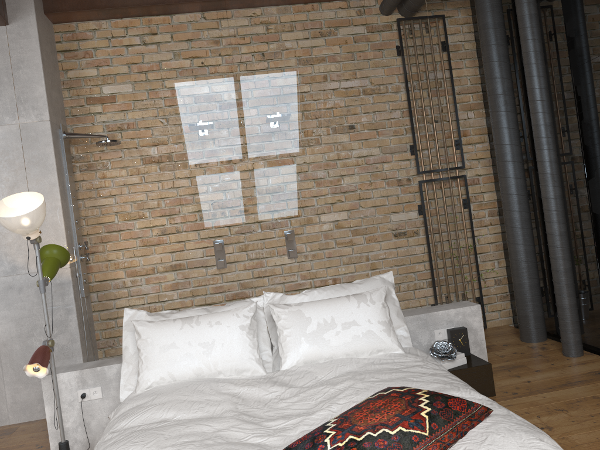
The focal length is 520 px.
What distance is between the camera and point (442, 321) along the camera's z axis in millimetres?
3452

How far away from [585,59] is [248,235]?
254cm

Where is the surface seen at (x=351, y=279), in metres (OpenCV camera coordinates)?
(0.35, 0.37, 3.59)

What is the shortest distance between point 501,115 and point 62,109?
3.25 metres

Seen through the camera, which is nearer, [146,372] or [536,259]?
[146,372]

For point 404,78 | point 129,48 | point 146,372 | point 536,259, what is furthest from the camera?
point 536,259

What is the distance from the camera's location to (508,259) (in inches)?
189

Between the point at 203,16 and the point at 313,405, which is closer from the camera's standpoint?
the point at 313,405

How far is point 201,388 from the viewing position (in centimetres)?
264

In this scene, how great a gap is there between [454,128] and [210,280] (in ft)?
8.79

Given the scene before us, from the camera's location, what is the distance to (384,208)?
3625 mm

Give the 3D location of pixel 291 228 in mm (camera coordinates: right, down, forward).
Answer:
(-58, 22, 3540)

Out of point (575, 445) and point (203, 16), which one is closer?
point (575, 445)

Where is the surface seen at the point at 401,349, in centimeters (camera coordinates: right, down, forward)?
(58, 71, 296)

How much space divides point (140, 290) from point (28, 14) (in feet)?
6.31

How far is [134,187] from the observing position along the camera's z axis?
11.2ft

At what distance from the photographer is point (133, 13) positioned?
3.43 m

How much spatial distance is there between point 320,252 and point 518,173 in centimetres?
181

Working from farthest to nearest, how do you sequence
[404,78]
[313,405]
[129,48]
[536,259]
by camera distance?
[536,259], [404,78], [129,48], [313,405]

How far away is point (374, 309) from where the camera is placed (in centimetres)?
303

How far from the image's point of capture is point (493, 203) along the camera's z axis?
484 centimetres

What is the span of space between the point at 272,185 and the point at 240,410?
1.60 meters

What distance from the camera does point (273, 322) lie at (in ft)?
10.4
